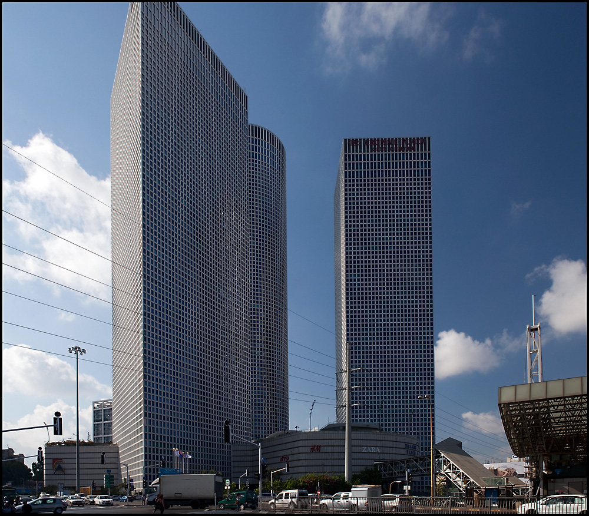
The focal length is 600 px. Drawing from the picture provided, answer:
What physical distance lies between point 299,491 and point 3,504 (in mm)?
32424

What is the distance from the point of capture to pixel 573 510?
42156 millimetres

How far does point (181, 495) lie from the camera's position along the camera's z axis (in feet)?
222

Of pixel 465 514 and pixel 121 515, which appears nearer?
pixel 121 515

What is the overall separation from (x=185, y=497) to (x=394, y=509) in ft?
85.2

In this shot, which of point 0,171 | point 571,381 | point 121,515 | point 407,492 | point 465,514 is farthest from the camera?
point 407,492

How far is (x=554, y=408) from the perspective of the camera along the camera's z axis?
5969cm

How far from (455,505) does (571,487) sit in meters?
18.4

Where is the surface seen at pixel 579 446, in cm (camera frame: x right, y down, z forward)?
(3233, 2132, 6756)

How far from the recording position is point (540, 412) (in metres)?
60.5

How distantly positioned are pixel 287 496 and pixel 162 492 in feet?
46.8

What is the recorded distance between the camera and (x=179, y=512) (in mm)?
55344

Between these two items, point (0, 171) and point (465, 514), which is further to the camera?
point (465, 514)

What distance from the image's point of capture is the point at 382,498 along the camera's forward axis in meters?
58.7

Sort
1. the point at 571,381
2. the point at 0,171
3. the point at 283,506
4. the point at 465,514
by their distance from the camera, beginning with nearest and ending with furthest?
the point at 0,171, the point at 465,514, the point at 571,381, the point at 283,506

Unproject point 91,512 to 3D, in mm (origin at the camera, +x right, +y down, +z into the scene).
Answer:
(-19085, 23905, 56094)

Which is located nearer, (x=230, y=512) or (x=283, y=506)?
(x=230, y=512)

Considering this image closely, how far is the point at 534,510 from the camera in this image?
44531mm

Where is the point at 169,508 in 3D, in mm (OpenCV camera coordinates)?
(-13799, 27762, 66062)

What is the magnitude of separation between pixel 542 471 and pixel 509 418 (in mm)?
11019

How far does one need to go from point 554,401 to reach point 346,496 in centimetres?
2385

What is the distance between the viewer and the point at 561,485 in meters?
67.7

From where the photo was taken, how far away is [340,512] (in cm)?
5162
